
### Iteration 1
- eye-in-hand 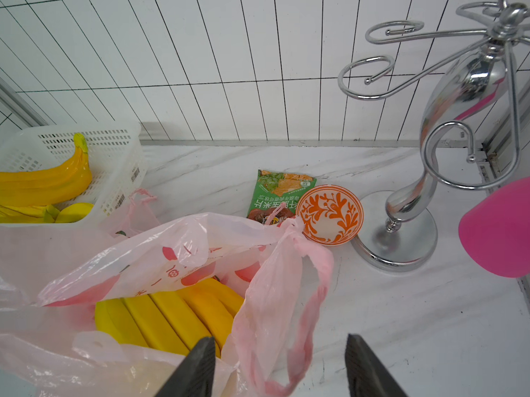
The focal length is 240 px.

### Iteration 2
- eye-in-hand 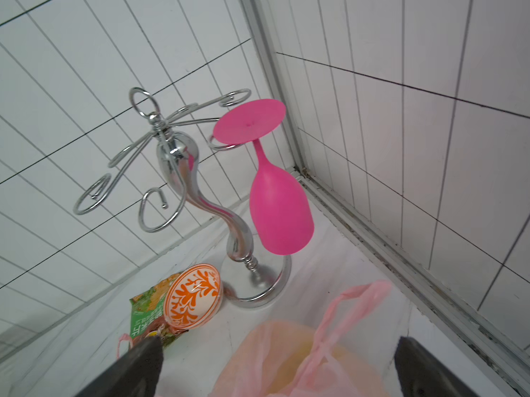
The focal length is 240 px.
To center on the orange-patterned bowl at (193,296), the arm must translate left.
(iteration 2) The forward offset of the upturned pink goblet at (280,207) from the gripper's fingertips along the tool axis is 19.9 cm.
